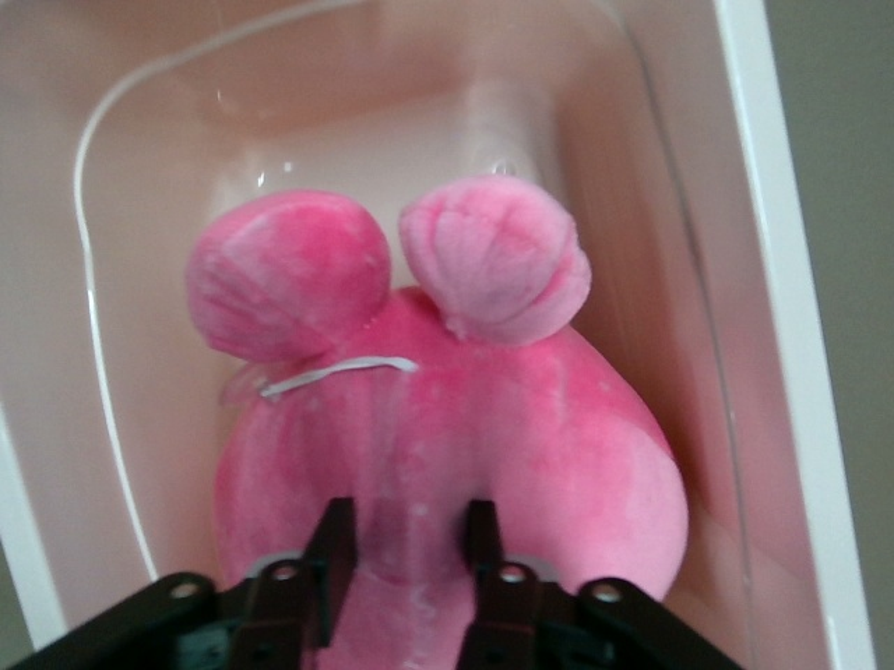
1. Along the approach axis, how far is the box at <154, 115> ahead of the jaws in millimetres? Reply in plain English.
68 millimeters ahead.
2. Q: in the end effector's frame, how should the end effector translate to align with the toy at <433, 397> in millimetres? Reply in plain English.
About 6 millimeters to the right and 42 millimeters up.
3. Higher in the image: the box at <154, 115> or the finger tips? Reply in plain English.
In the image, the box at <154, 115> appears higher than the finger tips.
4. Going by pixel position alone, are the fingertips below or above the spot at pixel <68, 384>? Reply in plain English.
The fingertips appear below the spot at pixel <68, 384> in the image.
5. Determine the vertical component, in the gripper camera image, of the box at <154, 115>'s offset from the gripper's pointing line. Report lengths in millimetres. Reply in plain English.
I'd say 142 millimeters up.
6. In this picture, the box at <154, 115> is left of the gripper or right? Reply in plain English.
Left, as far as I can tell.
